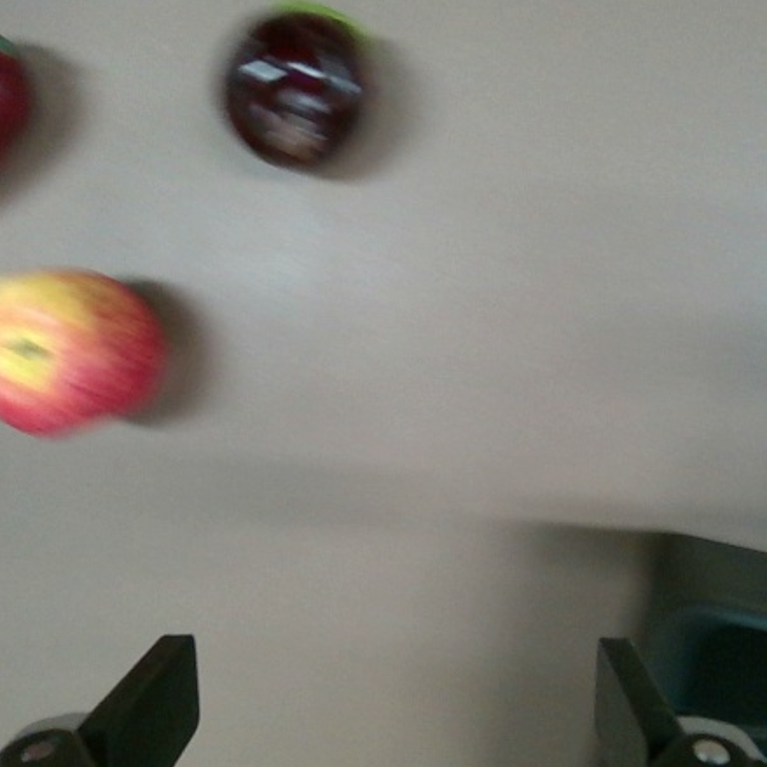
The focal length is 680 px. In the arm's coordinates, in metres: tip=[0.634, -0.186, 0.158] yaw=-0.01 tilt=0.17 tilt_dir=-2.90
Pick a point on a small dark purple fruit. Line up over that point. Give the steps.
Small dark purple fruit: at (296, 82)
Spot straight below the gripper: (474, 503)
Gap right in the image ≈ -0.059 m
Gap up in the image ≈ 0.177 m
Image right, in the arm's axes = (cos(yaw), sin(yaw)) = (cos(-0.01), sin(-0.01)) = (1.000, -0.010)
Image up, in the arm's axes = (-sin(yaw), cos(yaw)) = (0.010, 1.000)
Move = gap right · image right + gap up · image up = -0.059 · (1.000, -0.010) + 0.177 · (0.010, 1.000) = (-0.057, 0.178) m
Target = tip + move = (0.634, -0.186) + (-0.057, 0.178) = (0.577, -0.008) m
Distance to move = √((-0.057)² + 0.178²) = 0.187 m
Lined up before moving (within 0.02 m)? 0.187 ≥ 0.02, so no
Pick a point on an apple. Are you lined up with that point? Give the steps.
Apple: at (62, 348)
Spot straight below the gripper: (474, 503)
Gap right in the image ≈ -0.164 m
Gap up in the image ≈ 0.079 m
Image right, in the arm's axes = (cos(yaw), sin(yaw)) = (cos(-0.01), sin(-0.01)) = (1.000, -0.010)
Image up, in the arm's axes = (-sin(yaw), cos(yaw)) = (0.010, 1.000)
Move = gap right · image right + gap up · image up = -0.164 · (1.000, -0.010) + 0.079 · (0.010, 1.000) = (-0.163, 0.081) m
Target = tip + move = (0.634, -0.186) + (-0.163, 0.081) = (0.471, -0.105) m
Distance to move = √((-0.163)² + 0.081²) = 0.182 m
Lined up (within 0.02 m)? 0.182 ≥ 0.02, so no
